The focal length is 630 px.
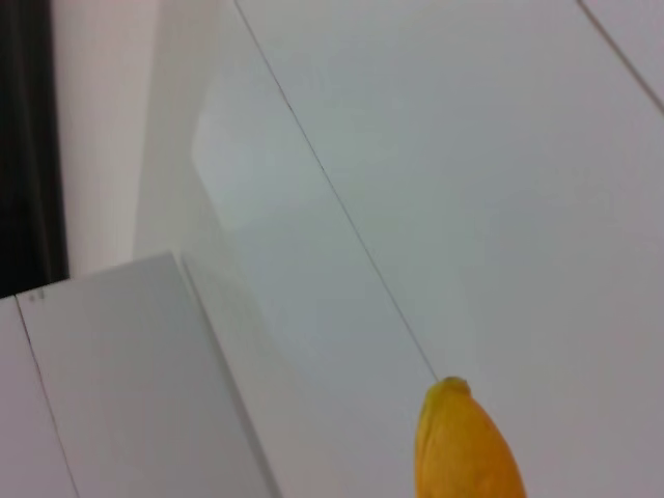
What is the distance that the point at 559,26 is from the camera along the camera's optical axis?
380 millimetres

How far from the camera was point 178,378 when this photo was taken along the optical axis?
4.252 feet

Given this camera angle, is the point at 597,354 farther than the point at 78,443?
No

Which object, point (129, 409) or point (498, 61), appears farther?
point (129, 409)

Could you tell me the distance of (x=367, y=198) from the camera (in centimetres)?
60.6

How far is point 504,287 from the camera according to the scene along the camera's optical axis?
0.476 m

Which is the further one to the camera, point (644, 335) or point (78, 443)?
point (78, 443)

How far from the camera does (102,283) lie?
1.368 metres

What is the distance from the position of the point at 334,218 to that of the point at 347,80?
0.156m

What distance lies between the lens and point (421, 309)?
580 millimetres

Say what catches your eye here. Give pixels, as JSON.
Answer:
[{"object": "banana", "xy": [466, 446]}]

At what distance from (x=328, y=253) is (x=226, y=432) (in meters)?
0.704

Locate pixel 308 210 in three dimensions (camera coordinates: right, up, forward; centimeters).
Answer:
(-3.5, 4.8, 72.7)

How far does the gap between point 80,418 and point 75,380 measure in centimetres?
7.9

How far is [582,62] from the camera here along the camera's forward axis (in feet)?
1.222

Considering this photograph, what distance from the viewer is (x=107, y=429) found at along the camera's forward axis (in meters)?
1.260

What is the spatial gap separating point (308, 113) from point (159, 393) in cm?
82.7

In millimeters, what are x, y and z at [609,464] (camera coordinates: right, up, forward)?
(187, -147, 438)
